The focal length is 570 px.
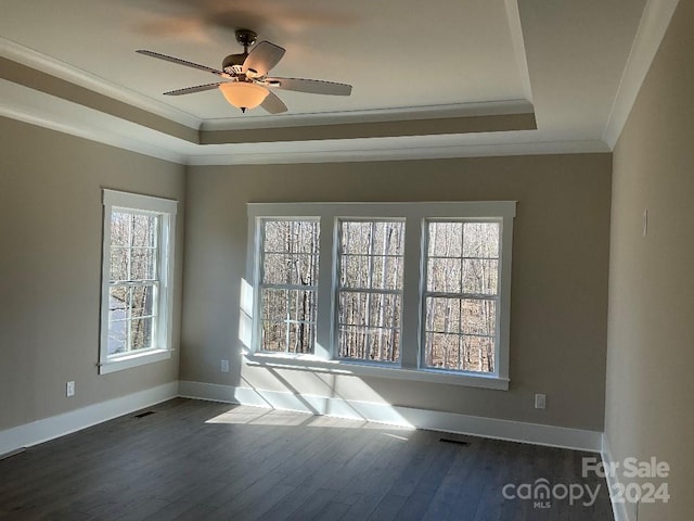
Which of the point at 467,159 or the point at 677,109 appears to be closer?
the point at 677,109

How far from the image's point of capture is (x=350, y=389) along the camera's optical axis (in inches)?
215

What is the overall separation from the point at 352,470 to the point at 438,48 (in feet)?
9.58

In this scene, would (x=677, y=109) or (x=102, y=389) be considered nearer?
(x=677, y=109)

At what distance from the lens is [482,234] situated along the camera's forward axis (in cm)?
514

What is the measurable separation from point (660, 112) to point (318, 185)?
11.8ft

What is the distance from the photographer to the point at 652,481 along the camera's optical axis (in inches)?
90.5

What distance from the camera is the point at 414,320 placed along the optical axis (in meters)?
5.25

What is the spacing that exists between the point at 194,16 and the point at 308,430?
3.50m

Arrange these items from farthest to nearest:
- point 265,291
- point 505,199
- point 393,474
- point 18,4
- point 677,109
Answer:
point 265,291 > point 505,199 > point 393,474 > point 18,4 > point 677,109

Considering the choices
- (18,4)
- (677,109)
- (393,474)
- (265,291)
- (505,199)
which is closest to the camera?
(677,109)

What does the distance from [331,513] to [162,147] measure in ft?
12.3

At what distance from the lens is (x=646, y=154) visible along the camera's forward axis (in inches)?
109

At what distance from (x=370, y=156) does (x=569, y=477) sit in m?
3.15

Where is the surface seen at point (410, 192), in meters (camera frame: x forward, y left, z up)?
(5.27, -0.58, 0.62)

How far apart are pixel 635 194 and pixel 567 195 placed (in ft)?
5.43

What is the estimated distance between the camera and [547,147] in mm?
4809

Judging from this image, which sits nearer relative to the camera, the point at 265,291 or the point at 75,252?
the point at 75,252

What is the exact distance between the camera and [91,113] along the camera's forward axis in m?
4.26

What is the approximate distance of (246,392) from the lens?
5871mm

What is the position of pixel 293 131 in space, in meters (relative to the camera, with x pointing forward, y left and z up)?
(5.04, 0.47, 1.13)

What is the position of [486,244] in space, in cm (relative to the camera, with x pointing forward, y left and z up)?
(512, -125, 14)

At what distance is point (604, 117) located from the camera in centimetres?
392
